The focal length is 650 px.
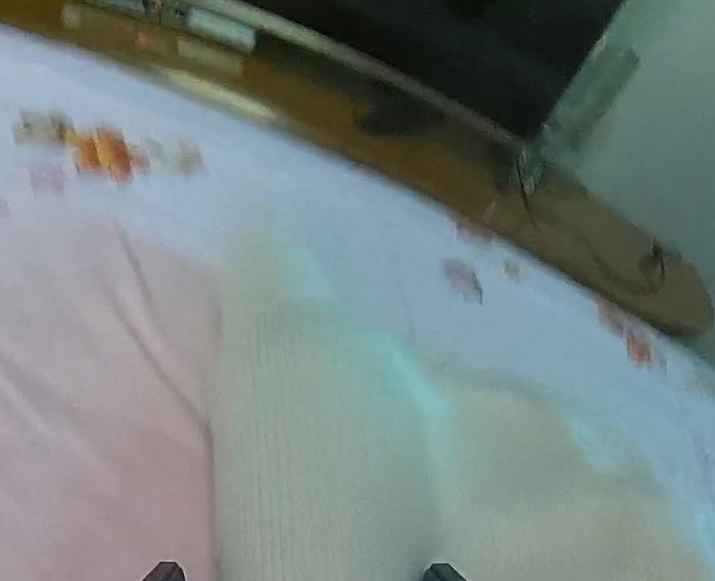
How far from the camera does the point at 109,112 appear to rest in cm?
34.8

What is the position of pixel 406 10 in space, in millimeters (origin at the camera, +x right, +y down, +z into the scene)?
(69, -373, 809)

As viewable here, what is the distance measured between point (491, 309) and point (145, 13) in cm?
69.1

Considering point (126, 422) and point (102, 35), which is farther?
point (102, 35)

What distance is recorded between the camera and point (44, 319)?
0.679 ft

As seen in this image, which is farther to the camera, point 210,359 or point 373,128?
point 373,128

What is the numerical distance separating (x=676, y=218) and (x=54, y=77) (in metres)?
1.163

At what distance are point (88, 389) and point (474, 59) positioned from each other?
77.1cm

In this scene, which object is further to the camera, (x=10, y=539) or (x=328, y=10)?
(x=328, y=10)

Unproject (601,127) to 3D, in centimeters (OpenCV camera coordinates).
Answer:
(44.4, -31.2, 111.9)

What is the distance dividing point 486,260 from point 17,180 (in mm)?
298

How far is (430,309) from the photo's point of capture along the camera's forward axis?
34.4cm

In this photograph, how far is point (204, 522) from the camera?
17.8 cm

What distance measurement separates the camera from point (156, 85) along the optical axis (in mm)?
409

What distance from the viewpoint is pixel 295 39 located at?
83.9cm

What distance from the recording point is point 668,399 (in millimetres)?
430

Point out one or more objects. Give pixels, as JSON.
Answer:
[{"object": "small white knitted garment", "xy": [314, 481]}]

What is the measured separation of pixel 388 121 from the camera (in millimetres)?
862
